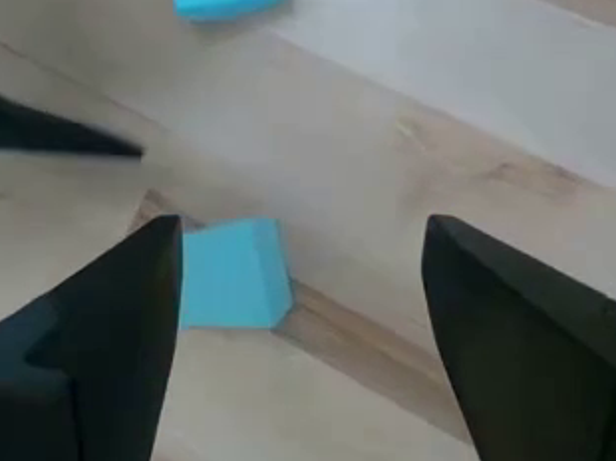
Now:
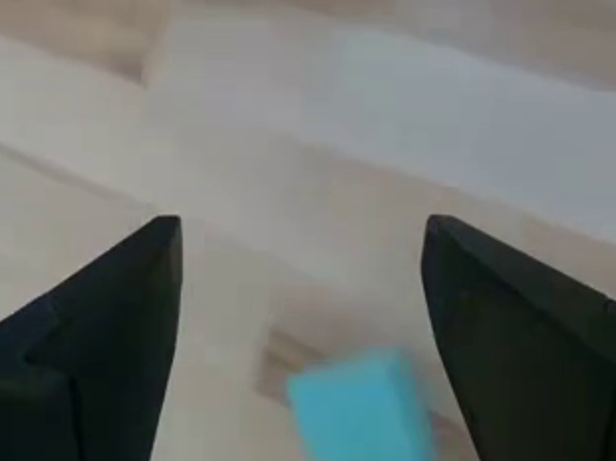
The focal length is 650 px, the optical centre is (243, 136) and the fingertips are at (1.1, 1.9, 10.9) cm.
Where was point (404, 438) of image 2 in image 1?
[265, 302]
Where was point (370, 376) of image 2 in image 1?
[239, 243]
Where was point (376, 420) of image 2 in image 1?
[237, 278]
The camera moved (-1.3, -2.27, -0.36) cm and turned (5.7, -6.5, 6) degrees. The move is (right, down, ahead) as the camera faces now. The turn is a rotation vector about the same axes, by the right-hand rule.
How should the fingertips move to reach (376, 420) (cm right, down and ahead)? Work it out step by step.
Same point in image 1: (237, 278)
Lens distortion: small
Without the rotation = (237, 278) rotated by (-5.7, 6.5, -6) degrees = (331, 345)
Parallax in y = 345 - 420 = -75 px
Pixels from centre = 345 - 136 = 209 px
Depth = (focal length * move down - pixels from centre * move ahead) / parallax = (650 * (-2.27) - 209 * (-0.36)) / (-75) = (-1475.5 - (-75.24)) / (-75) = -1400.26 / (-75) = 18.7 cm
Right of the camera = (x - centre x) * depth / focal length = (376 - 243) * 18.7 / 650 = 3.8 cm
Down from the camera = (y - centre y) * depth / focal length = (420 - 136) * 18.7 / 650 = 8.2 cm
Offset = (right, down, depth) - fingertips = (3.8, 8.2, 18.7) - (1.1, 1.9, 10.9) = (2.7, 6.3, 7.8) cm
Between the fingers? no
